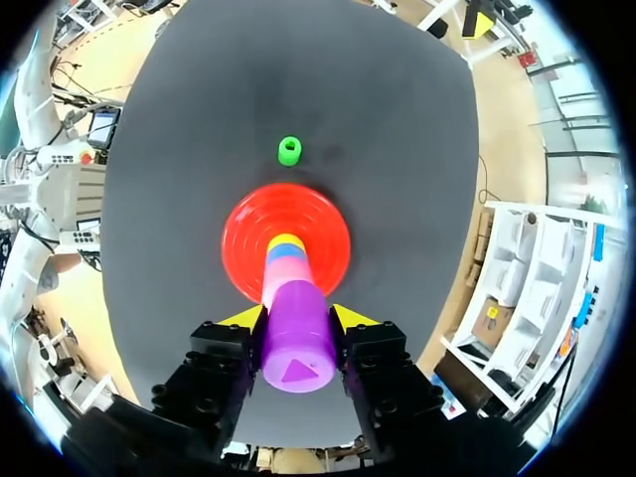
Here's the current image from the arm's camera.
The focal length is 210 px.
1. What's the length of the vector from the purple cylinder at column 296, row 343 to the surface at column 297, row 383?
2.3 cm.
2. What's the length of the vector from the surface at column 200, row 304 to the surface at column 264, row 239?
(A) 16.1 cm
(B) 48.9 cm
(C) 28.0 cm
A
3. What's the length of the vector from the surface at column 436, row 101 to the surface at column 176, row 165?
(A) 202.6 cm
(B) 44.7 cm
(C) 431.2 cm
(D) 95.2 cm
B
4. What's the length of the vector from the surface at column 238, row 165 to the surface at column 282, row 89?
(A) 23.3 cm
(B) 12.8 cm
B
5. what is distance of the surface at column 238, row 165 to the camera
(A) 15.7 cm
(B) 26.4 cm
B
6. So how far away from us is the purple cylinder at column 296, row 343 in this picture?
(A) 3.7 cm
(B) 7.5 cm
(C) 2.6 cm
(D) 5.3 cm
B
